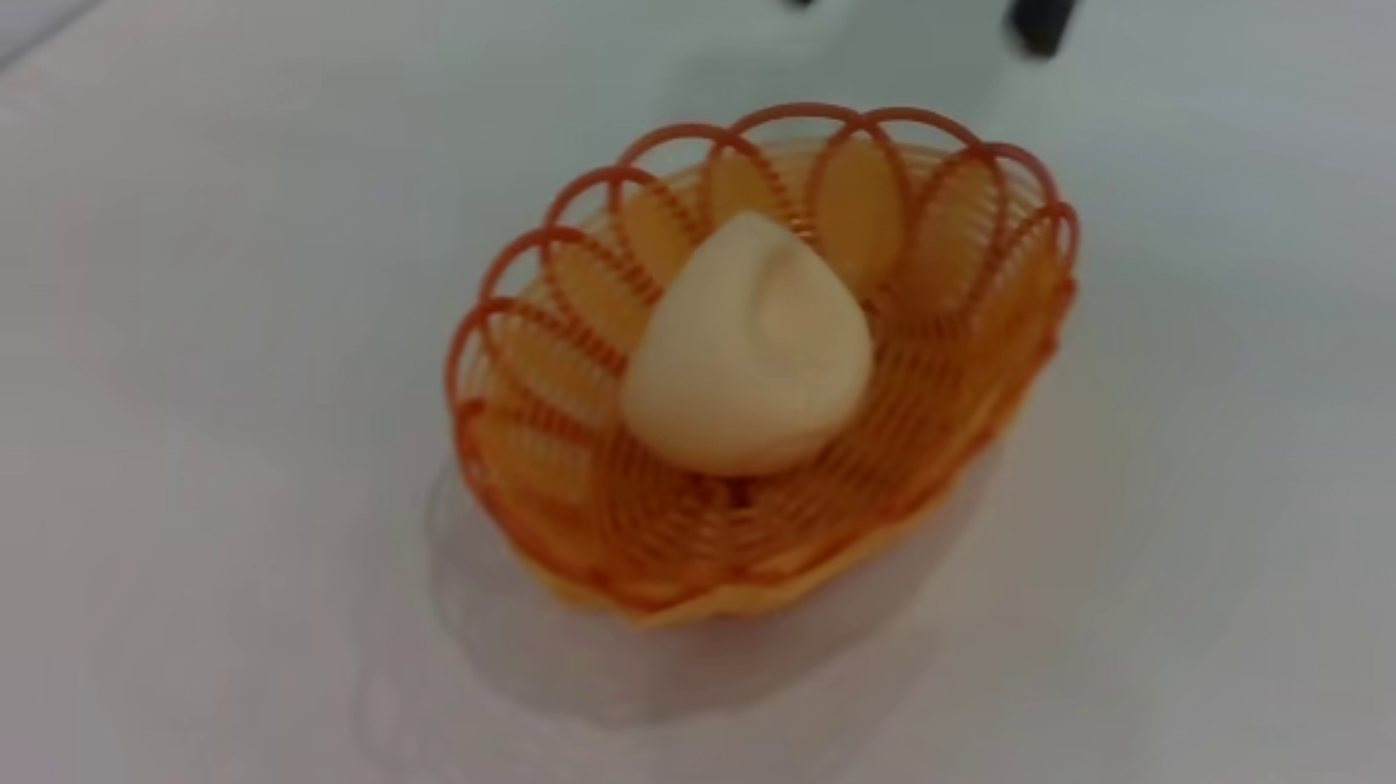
The pastry @ x=751, y=354 — how wide is it in reality? Report lengths in centimeters. Leave out the unit.

6.0

What's the z-distance of the pastry @ x=751, y=354 from the camera? Report lengths in centimeters. Leave out the unit.

32.7

What's the as-the-crow-flies distance from the pastry @ x=751, y=354 to the basket @ x=549, y=539? Report lengths in centimeters. Leave out the unit.

6.0

Tell me the distance from the camera to the basket @ x=549, y=539. Report lengths in centimeters. Leave out the unit.

30.4

